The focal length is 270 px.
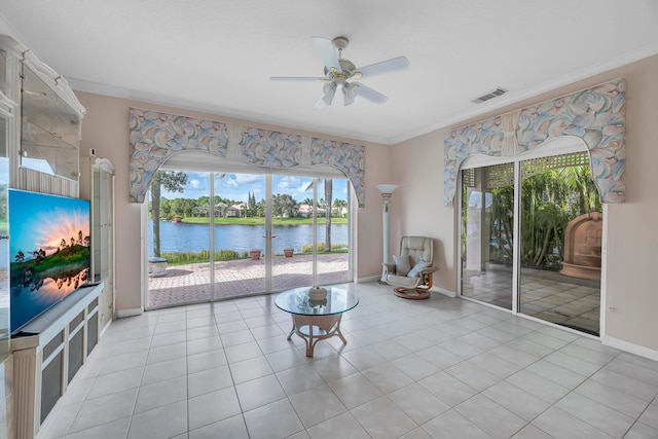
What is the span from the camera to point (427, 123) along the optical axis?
15.1ft

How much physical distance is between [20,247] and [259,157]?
9.65ft

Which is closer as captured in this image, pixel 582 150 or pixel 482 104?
pixel 582 150

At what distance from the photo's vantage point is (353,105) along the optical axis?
3.84 m

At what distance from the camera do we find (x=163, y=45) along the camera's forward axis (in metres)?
2.48

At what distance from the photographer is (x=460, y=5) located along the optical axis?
1.99m

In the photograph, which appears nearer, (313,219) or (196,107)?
(196,107)

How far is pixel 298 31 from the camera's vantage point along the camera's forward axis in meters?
2.27

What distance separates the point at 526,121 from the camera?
130 inches

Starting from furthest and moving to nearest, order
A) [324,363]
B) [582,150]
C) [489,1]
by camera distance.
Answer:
1. [582,150]
2. [324,363]
3. [489,1]

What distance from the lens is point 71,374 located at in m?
2.05

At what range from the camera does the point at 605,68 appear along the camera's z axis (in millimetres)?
2727

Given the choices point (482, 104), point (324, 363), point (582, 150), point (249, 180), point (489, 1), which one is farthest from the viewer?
point (249, 180)

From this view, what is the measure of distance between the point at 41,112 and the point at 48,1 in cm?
78

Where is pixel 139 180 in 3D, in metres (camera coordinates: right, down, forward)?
(-2.45, -0.51, 3.54)

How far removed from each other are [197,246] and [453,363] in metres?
3.77

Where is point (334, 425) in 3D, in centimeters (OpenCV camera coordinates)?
(4, 131, 175)

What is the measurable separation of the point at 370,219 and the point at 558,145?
3.04m

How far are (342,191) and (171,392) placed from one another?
158 inches

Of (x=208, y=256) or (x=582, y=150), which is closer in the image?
(x=582, y=150)

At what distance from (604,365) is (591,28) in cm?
286

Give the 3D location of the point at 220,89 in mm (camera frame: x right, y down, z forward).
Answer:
(-1342, -1603, 3383)

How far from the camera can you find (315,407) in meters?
1.90
